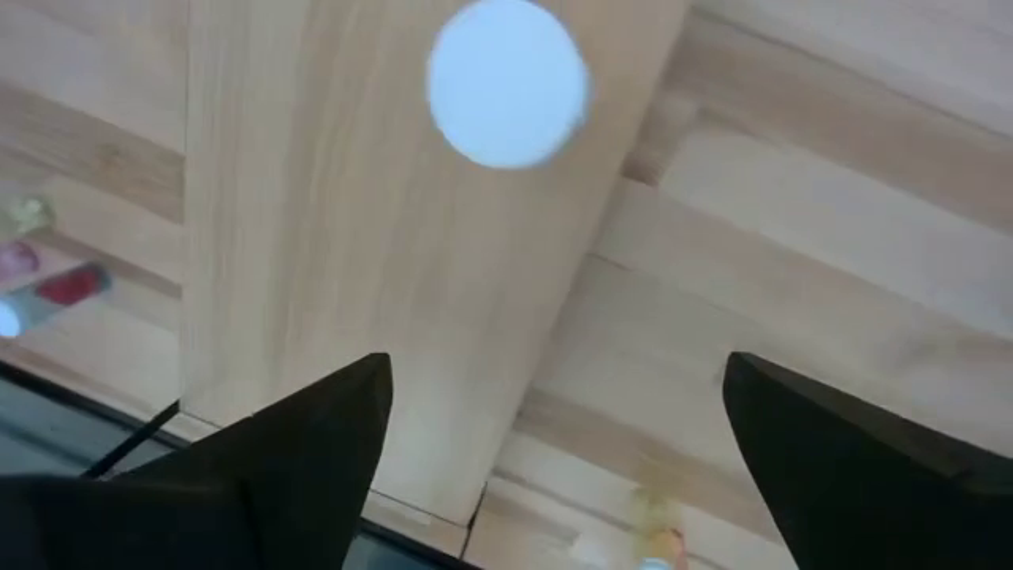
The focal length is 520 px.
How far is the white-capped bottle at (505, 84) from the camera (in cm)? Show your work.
Real size ≈ 4.6 cm
Opposite edges: (426, 84), (589, 84)
Size in the image = 589 − 426 = 163 px
Distance = focal length × real size ÷ size in the image = 520 × 4.6 ÷ 163 = 14.7 cm
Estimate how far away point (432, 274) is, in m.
0.247
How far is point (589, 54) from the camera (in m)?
0.196
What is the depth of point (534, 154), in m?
0.148
